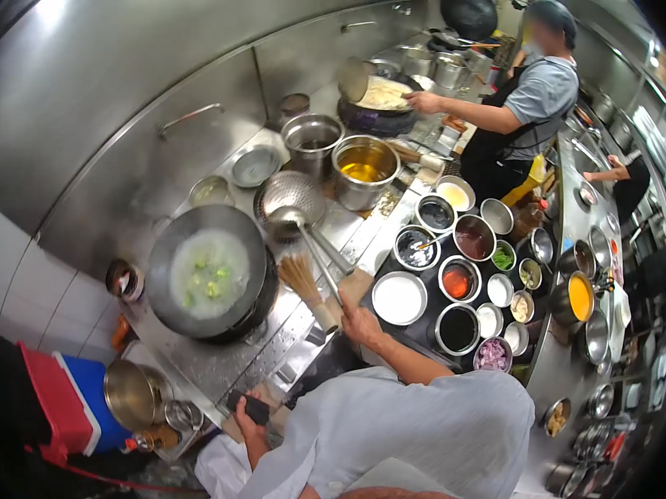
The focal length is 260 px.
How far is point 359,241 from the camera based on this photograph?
933 millimetres

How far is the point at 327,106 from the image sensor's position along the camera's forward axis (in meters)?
1.161

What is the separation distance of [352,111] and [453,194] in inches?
23.62

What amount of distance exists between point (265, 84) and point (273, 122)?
0.705 feet

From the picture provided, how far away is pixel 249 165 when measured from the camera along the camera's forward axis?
101.5 cm

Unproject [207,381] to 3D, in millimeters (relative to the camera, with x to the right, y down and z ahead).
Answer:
(-416, 458, 708)

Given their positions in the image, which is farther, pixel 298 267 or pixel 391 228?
pixel 391 228

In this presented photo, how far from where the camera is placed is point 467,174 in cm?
112.9

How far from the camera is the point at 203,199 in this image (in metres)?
0.937

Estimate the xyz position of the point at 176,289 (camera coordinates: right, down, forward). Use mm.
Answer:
(-506, 136, 714)

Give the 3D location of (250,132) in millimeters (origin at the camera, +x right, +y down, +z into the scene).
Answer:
(-399, -568, 1104)

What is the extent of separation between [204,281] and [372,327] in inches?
21.08

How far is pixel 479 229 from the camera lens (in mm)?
841

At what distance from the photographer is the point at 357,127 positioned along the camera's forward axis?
1.103 m

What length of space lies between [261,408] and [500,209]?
1.069m

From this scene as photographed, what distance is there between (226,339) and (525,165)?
143.2 centimetres

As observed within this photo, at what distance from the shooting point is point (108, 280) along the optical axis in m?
0.715

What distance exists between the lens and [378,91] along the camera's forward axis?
1.102 metres

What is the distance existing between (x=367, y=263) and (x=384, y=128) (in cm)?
69.8
